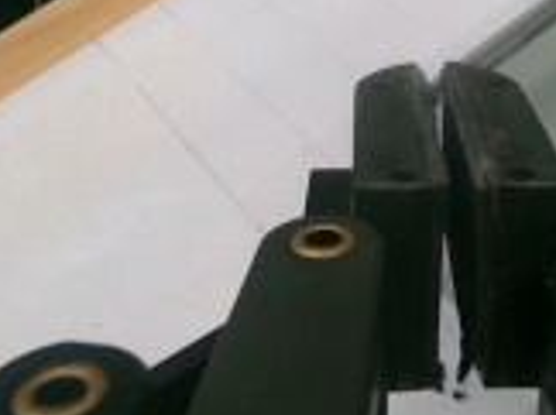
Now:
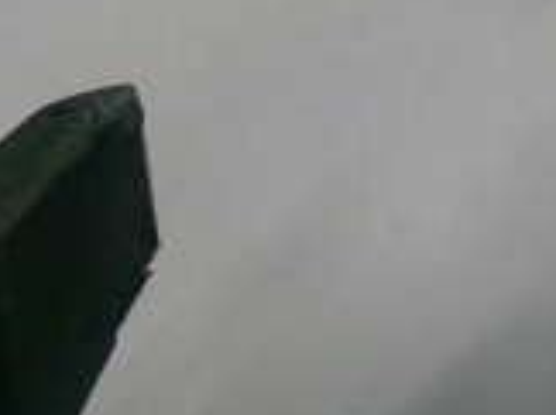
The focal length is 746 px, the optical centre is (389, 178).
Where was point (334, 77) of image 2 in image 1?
out of view
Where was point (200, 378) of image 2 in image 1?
out of view
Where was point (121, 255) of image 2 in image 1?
on the gripper
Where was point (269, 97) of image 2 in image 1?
out of view
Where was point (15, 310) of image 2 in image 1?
on the gripper
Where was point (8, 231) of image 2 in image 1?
on the gripper
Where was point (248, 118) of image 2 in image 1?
out of view
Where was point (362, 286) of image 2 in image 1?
out of view
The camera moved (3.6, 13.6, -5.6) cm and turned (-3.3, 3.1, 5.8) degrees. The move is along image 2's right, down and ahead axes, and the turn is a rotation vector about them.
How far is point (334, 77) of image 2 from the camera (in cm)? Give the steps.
In image 1: out of view, so can't triangulate
Estimated depth: about 17.3 cm
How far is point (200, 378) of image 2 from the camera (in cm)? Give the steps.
In image 1: out of view, so can't triangulate
Estimated depth: about 13.8 cm
